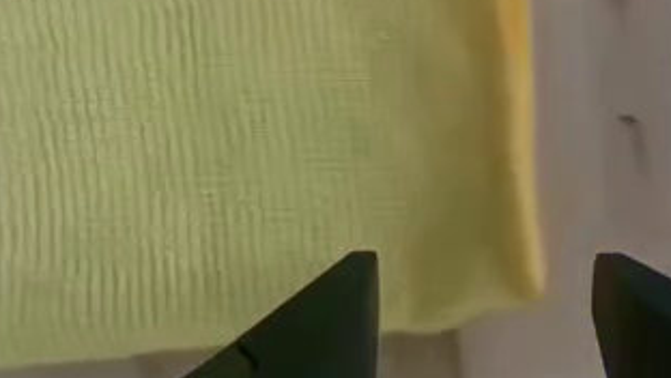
Q: Please compute the straight-line distance between the point at [454, 26] and the point at [115, 267]. I need it in millimeters. Reply in plain English.
A: Approximately 74 millimeters.
Q: Any idea how far the point at [112, 138] is from the point at [20, 97]? I need it in millimeters. Reply in plain English.
A: Around 17 millimeters.
Q: Give me the range from the camera to the point at [454, 26]. I need it in millimeters. Reply in plain English.
A: Depth: 125 millimeters.
